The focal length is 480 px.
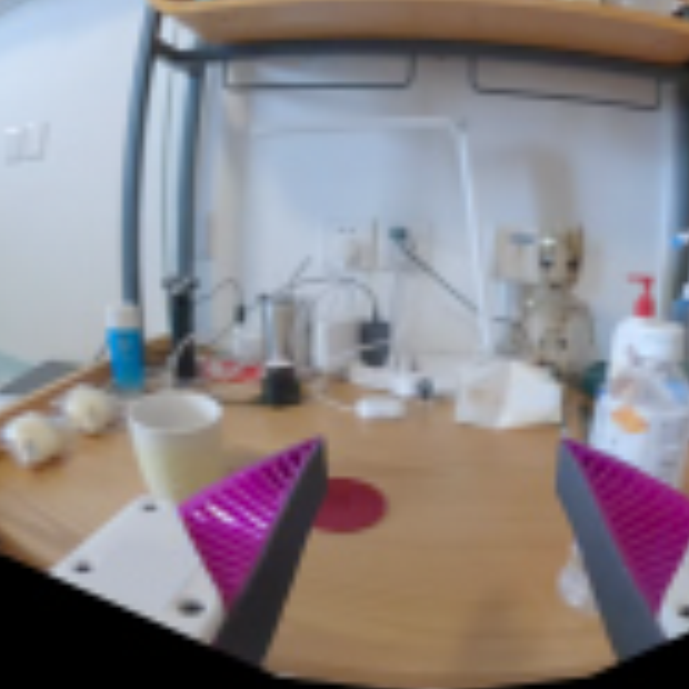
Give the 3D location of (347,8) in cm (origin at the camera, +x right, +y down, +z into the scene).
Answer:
(-1.3, -39.1, 47.6)

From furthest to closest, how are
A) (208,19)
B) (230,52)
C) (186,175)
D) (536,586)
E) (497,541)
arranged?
1. (186,175)
2. (230,52)
3. (208,19)
4. (497,541)
5. (536,586)

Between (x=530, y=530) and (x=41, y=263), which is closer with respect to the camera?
(x=530, y=530)

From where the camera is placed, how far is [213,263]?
838mm

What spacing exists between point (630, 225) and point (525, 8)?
0.423 m

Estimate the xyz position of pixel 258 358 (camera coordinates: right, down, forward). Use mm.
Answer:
(-142, 26, 789)

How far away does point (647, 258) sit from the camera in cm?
68.5

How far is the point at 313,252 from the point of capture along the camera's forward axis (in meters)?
0.794

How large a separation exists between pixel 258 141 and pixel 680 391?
0.735 m

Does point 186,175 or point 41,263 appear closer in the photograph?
point 186,175

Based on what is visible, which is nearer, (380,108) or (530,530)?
(530,530)

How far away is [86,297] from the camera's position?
0.942 metres

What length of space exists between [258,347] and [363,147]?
364 mm

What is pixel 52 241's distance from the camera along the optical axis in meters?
0.933

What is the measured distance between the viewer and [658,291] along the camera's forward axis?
0.692m

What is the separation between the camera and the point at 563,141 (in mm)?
663

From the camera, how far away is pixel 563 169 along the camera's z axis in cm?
67.6

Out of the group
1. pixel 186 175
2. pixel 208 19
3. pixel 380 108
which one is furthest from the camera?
pixel 186 175

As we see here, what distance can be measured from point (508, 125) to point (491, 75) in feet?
0.283

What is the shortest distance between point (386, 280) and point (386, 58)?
0.362 m

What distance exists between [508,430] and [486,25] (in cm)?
51.0

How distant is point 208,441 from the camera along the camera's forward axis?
1.317ft

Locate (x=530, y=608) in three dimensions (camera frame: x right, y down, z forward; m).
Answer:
(0.116, 0.192, 0.284)
